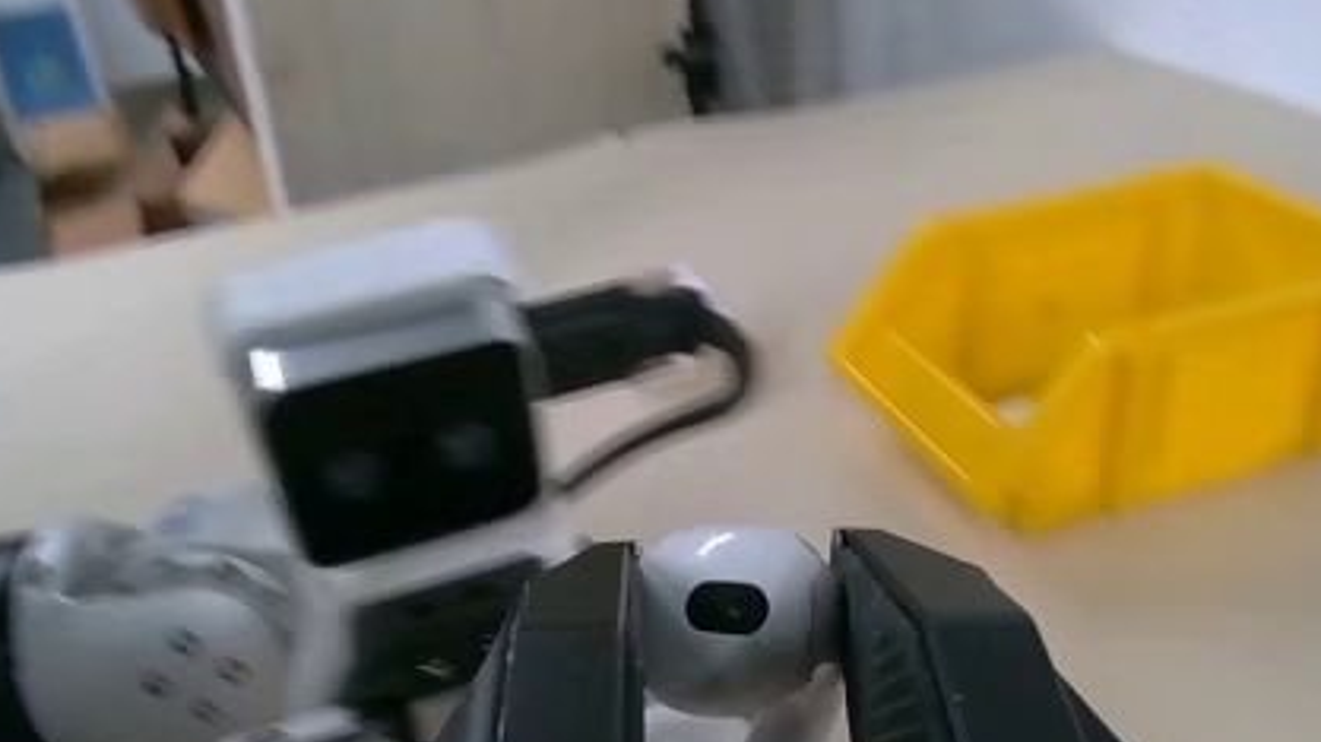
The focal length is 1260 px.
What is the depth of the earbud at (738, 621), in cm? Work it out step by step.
True size ≈ 1.5 cm
Edge pixels: (738, 527), (738, 715)
Size in pixels = 715 - 527 = 188 px
Depth = focal length * true size / size in pixels = 1260 * 1.5 / 188 = 10.1 cm
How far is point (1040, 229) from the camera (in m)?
0.483
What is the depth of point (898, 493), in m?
0.441
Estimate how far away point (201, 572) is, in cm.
26.2
